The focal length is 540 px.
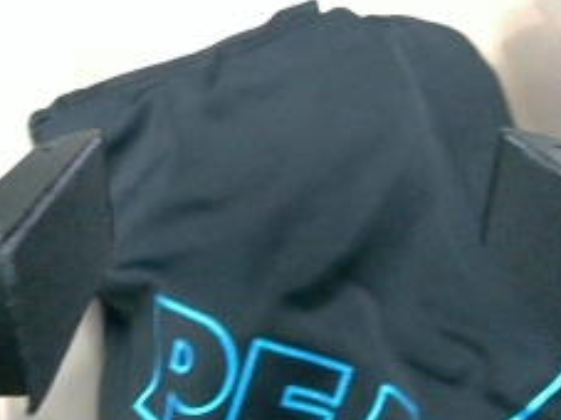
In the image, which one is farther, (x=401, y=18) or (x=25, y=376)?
(x=401, y=18)

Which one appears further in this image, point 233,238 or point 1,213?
point 233,238

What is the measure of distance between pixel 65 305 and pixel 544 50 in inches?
7.37

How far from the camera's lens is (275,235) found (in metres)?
0.19

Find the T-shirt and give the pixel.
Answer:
(320, 139)

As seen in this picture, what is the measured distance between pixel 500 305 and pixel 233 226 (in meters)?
0.10

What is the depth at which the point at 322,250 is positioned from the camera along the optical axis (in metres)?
0.19

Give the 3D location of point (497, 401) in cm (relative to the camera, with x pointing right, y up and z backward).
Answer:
(7.3, -6.4, -18.5)

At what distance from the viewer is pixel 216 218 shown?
0.632 ft

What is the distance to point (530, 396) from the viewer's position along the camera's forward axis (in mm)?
181

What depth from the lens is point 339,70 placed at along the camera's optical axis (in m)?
0.20

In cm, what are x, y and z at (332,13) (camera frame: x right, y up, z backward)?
(2.1, 7.9, -21.2)

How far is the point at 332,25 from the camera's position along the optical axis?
0.21 m

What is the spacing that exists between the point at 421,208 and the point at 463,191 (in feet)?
0.06

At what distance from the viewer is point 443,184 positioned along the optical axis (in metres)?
0.19

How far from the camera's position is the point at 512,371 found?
7.37 inches

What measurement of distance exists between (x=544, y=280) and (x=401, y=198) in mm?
99

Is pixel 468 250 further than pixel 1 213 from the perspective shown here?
Yes
